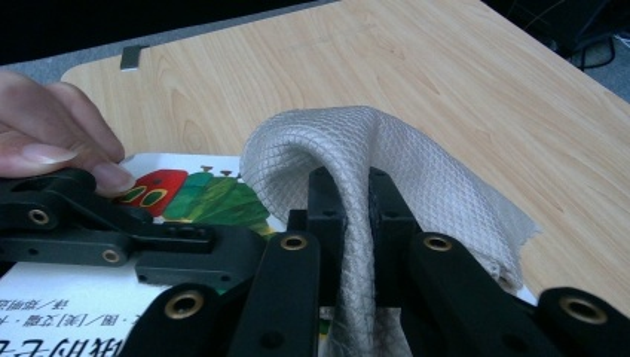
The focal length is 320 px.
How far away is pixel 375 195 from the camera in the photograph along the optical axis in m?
0.089

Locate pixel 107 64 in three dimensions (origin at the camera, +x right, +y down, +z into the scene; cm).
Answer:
(-26.0, -14.2, 40.3)

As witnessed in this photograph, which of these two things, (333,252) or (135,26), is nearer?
(333,252)

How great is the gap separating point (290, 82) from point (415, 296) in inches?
13.96

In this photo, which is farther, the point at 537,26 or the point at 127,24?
the point at 537,26

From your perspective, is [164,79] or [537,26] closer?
[164,79]

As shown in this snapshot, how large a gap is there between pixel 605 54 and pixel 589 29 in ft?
0.766

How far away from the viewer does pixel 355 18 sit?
1.550ft

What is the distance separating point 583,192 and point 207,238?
36.4 cm

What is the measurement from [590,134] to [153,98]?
0.491 metres

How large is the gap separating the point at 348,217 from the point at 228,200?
66mm

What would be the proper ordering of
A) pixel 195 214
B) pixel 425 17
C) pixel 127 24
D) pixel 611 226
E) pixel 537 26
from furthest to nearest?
pixel 537 26, pixel 127 24, pixel 425 17, pixel 611 226, pixel 195 214

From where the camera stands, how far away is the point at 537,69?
413 millimetres

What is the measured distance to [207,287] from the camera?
0.062 m

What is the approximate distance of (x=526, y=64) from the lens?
1.372ft

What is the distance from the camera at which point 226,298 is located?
63 mm

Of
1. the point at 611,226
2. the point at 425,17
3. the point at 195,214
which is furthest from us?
the point at 425,17

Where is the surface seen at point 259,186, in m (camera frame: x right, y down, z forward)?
(-0.022, 0.003, 0.127)

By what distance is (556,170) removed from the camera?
32.4cm

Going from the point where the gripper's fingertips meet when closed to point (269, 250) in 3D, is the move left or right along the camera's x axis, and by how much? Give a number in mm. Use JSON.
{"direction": "left", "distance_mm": 18}

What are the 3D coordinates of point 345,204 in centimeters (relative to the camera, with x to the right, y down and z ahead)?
(0.8, 0.7, 8.5)

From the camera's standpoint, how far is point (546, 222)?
29.1 cm

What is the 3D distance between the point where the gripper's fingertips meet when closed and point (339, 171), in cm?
2.4

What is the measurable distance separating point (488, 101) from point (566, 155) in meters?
0.099

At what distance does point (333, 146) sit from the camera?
0.093 meters

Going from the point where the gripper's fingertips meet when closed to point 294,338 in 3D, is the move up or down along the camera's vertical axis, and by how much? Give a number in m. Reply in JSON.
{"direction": "down", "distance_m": 0.017}

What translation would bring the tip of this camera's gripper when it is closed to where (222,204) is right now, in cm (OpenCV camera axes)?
(-4.6, 0.4, 1.7)
